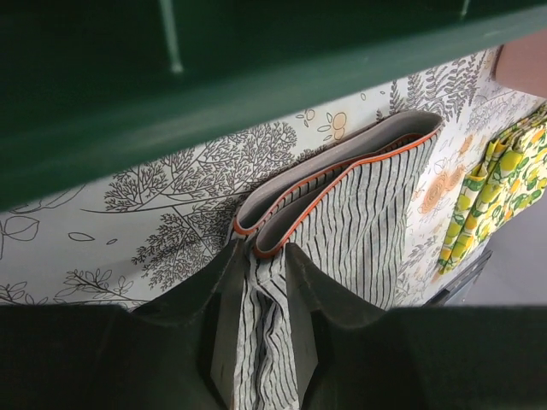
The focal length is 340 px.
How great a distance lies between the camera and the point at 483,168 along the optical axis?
370 mm

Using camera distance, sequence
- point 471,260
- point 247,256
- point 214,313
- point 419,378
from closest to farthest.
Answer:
point 419,378 → point 214,313 → point 247,256 → point 471,260

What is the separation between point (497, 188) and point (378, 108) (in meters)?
0.26

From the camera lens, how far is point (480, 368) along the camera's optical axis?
0.099 feet

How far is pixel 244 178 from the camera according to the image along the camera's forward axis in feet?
0.51

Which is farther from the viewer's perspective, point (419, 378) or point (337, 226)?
point (337, 226)

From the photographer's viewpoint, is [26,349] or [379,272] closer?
[26,349]

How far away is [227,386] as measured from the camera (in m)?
0.08

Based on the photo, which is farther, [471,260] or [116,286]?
[471,260]

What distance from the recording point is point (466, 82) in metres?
0.26

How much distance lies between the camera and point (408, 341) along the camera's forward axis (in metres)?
0.03

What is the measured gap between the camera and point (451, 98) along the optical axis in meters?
0.26

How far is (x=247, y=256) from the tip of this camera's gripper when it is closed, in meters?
0.01

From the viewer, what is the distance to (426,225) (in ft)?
1.16

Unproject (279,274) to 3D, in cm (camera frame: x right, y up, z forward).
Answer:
(0.6, -3.4, 16.9)

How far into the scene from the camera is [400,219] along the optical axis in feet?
0.80

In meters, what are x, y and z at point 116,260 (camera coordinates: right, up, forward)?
(-0.059, -0.020, 0.130)

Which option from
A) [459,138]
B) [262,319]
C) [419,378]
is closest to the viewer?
[419,378]

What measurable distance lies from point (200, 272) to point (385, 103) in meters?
0.16

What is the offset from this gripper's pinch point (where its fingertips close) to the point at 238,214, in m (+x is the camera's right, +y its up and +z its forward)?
(-0.012, 0.015, 0.005)

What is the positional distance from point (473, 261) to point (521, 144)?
12.45 inches

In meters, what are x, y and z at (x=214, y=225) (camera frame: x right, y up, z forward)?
(-0.024, -0.008, 0.156)

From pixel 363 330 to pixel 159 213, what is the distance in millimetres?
111

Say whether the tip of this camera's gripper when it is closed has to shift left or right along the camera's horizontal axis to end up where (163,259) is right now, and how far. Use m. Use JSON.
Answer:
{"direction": "left", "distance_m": 0.043}

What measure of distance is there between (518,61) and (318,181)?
0.703 ft

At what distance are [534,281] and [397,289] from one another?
0.45 m

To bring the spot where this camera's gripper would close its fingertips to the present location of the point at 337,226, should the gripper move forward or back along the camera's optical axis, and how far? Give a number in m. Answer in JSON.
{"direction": "forward", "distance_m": 0.057}
